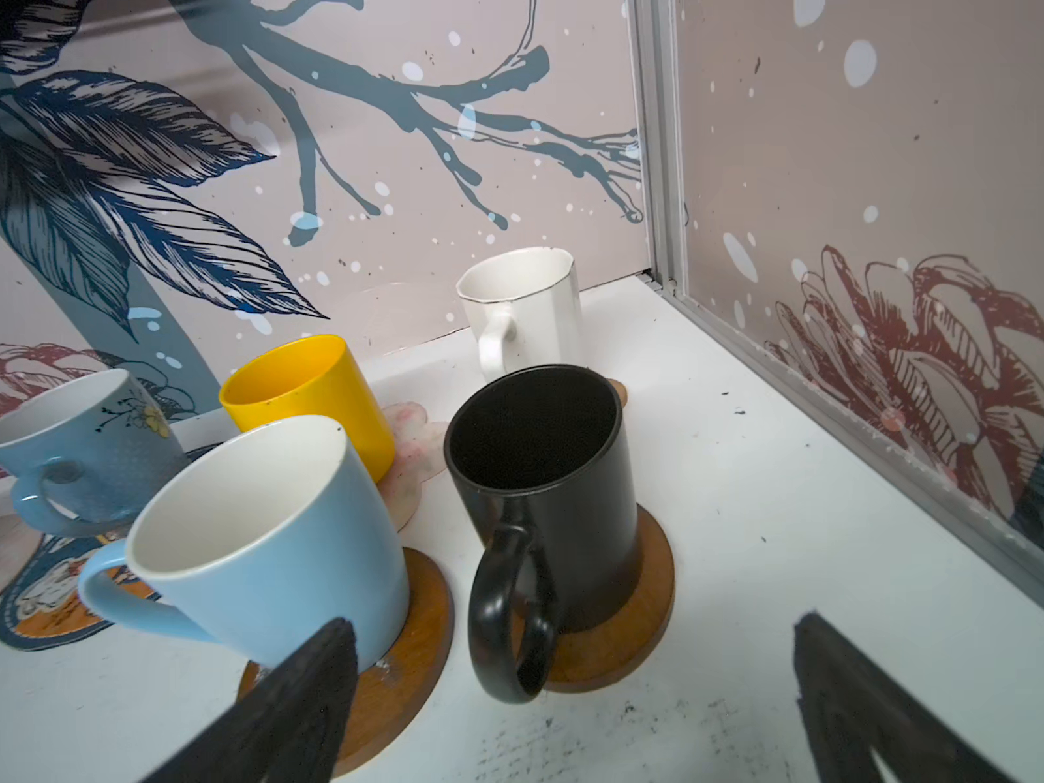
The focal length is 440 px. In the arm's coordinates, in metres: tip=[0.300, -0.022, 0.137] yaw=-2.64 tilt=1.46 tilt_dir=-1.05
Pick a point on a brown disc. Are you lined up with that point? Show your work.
Brown disc: pixel (649, 596)
Going straight down, the gripper lands: below the image
Error right in the image ≈ 0.021 m
Error up in the image ≈ 0.082 m
Image right, in the arm's axes = (cos(yaw), sin(yaw)) = (cos(-2.64), sin(-2.64)) = (-0.877, -0.481)
Image up, in the arm's axes = (-sin(yaw), cos(yaw)) = (0.481, -0.877)
Move = error right * image right + error up * image up = 0.021 * (-0.877, -0.481) + 0.082 * (0.481, -0.877) = (0.021, -0.082) m
New position = tip + move = (0.300, -0.022) + (0.021, -0.082) = (0.321, -0.104) m
Length of the move = sqrt(0.021^2 + (-0.082)^2) = 0.085 m
Lined up (within 0.02 m)? 0.085 >= 0.02, so no
